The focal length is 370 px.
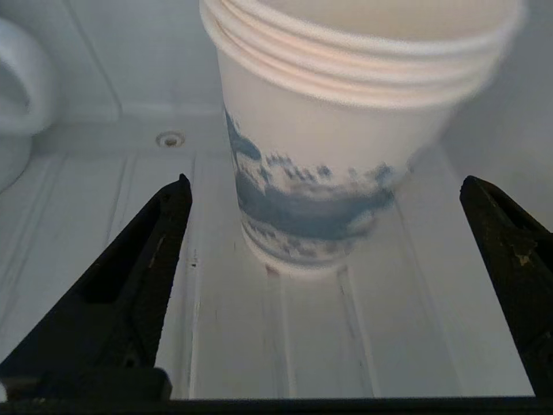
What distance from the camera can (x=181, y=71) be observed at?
18.2 cm

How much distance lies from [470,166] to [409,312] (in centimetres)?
7.8

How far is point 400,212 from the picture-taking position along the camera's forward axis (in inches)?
6.86

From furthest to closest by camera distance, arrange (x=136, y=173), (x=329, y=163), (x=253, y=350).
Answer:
1. (x=136, y=173)
2. (x=253, y=350)
3. (x=329, y=163)

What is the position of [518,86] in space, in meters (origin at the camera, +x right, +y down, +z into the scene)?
(0.094, -0.047, 0.140)

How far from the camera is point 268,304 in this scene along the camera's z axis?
5.58 inches

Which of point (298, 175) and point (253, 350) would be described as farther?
point (253, 350)

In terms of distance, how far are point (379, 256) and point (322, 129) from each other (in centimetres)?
8.8

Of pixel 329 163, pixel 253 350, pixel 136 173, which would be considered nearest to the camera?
pixel 329 163

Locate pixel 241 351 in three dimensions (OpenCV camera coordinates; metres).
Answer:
(-0.012, 0.050, 0.131)

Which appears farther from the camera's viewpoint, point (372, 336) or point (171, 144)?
point (171, 144)

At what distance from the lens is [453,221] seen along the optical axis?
0.172 metres

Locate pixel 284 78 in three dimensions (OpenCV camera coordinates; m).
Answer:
(0.002, -0.028, 0.080)

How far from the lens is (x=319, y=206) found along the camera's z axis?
108 millimetres

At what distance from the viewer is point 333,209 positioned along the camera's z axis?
109mm

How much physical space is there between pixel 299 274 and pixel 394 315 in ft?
0.132

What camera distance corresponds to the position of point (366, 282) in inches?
5.92

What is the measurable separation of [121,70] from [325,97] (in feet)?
0.454

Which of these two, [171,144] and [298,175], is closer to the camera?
[298,175]

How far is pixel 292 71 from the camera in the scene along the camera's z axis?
3.18 inches

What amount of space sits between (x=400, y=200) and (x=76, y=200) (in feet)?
0.475

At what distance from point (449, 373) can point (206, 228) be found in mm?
108

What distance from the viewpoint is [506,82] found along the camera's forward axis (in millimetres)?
146
